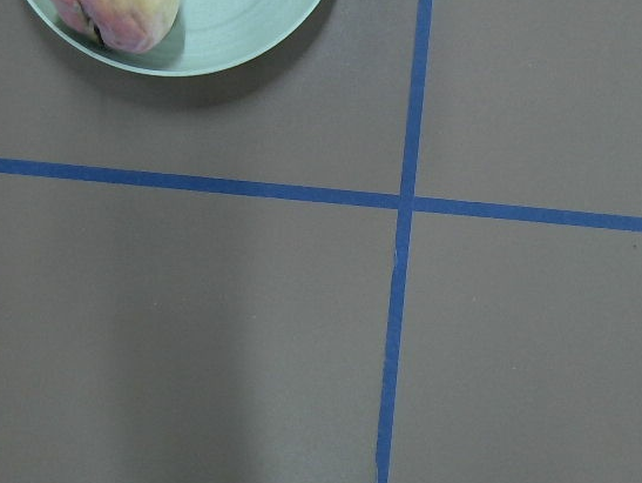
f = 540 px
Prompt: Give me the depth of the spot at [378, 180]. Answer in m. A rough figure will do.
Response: 0.38 m

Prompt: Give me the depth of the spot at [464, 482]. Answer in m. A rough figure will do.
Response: 0.39 m

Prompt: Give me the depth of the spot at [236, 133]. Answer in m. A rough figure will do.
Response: 0.38 m

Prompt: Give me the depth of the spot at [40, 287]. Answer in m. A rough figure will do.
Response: 0.37 m

